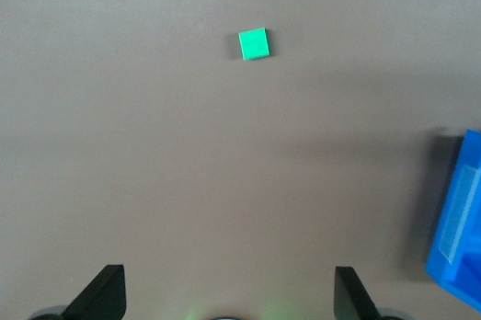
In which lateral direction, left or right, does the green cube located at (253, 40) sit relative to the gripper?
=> right
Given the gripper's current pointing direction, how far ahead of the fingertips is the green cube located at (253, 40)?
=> 0.323 m
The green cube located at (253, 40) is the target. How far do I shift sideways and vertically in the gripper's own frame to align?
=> right: 0.010 m; up: 0.185 m
